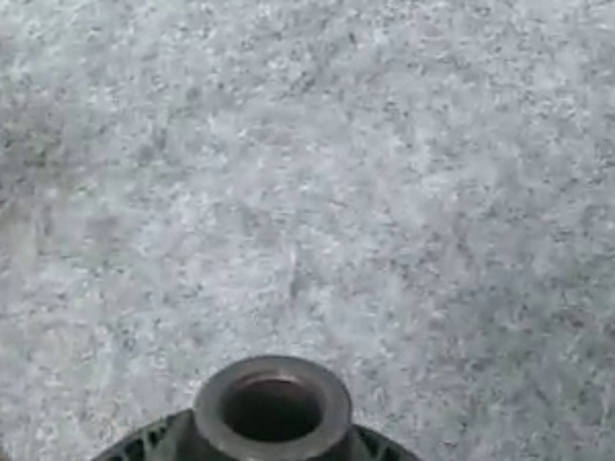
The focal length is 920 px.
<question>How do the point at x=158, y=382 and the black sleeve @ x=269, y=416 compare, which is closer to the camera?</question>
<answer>black sleeve @ x=269, y=416</answer>
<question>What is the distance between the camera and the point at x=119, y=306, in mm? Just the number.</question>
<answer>268</answer>
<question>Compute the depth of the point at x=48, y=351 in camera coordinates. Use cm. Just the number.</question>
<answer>26.8</answer>
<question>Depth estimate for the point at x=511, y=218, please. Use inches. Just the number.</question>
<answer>9.9</answer>
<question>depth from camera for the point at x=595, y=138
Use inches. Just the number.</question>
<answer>10.1</answer>
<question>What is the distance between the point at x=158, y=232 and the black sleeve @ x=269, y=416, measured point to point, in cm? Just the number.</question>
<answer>15.9</answer>
